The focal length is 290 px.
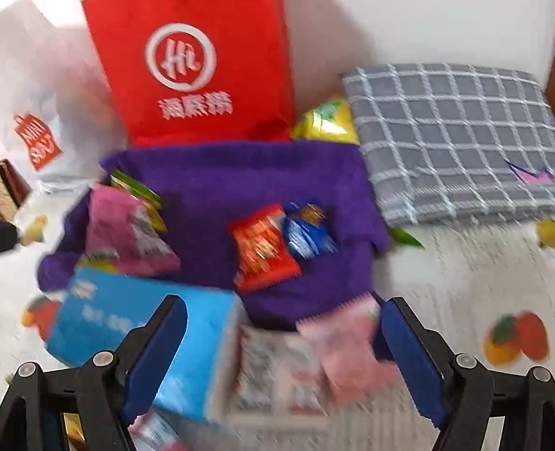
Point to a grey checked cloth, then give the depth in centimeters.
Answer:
(460, 141), 29.9 centimeters

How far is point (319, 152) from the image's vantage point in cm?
33.2

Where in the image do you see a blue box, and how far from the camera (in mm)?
(110,315), 181 mm

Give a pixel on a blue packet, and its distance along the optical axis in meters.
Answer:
(308,229), 0.268 meters

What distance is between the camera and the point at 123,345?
0.08 metres

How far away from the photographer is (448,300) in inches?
8.66

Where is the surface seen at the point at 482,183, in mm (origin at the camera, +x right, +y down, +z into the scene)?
(226, -46, 265)

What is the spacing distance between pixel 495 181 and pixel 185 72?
14.88 inches

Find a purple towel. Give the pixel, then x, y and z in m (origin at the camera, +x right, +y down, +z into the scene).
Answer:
[232,175], at (-0.057, -0.063, 0.360)

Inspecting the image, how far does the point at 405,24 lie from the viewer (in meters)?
0.31

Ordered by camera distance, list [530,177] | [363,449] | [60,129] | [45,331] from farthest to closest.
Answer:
[60,129]
[530,177]
[45,331]
[363,449]

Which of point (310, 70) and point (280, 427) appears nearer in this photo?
point (280, 427)

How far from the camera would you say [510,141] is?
0.956 feet

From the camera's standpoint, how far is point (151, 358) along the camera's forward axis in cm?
7.7

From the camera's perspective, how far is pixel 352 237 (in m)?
0.24

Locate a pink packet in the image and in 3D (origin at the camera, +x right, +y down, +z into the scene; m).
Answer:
(127, 232), at (-0.138, 0.006, 0.244)

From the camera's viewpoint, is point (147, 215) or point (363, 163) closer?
point (147, 215)

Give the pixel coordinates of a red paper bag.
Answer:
[194,51]

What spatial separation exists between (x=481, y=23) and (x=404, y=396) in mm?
483

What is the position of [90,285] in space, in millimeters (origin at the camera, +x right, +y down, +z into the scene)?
(-153, 50, 201)

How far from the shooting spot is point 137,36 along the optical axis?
0.835 ft

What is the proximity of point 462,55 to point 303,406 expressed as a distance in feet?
1.58

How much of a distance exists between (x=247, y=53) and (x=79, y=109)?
0.819ft
